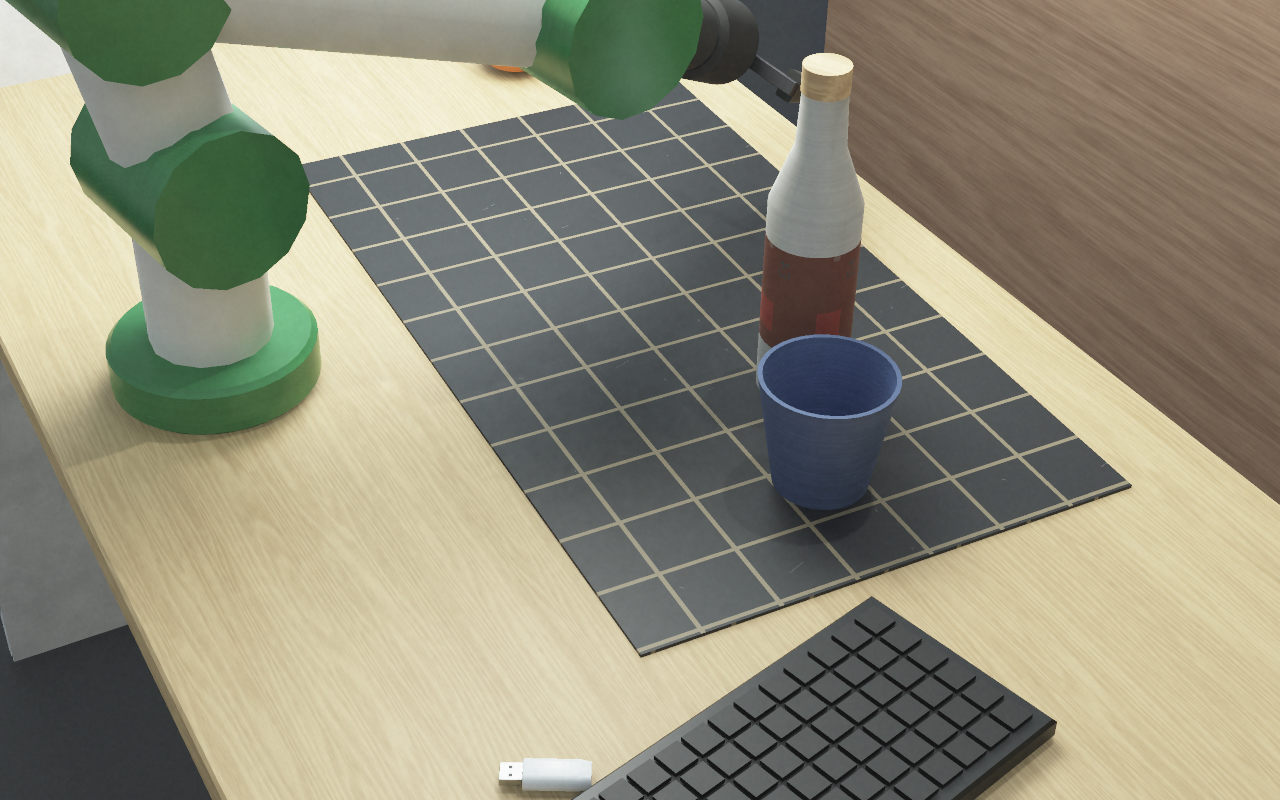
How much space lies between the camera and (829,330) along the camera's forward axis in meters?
1.180

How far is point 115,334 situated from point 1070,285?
920 mm

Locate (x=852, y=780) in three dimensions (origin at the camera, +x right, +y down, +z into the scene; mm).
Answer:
(107, 191, 938)

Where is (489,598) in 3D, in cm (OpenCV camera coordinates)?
(-8.6, 11.4, 106.6)

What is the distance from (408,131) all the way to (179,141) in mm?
440

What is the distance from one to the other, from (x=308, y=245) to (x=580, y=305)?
216mm

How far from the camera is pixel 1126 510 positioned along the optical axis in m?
1.139

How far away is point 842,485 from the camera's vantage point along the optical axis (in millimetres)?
1116

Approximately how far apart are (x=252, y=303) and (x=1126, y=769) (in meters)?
0.595

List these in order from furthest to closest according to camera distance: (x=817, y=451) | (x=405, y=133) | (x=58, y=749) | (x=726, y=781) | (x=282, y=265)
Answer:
1. (x=58, y=749)
2. (x=405, y=133)
3. (x=282, y=265)
4. (x=817, y=451)
5. (x=726, y=781)

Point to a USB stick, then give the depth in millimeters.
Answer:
(547, 774), 947 millimeters

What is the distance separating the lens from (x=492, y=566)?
1.088m

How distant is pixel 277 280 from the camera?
1.328 meters

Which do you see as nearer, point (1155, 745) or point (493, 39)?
point (1155, 745)

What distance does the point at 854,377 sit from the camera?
1146 millimetres

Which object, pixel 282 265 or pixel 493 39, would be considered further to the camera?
pixel 282 265

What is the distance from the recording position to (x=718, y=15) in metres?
1.275

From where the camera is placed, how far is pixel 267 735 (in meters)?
0.978
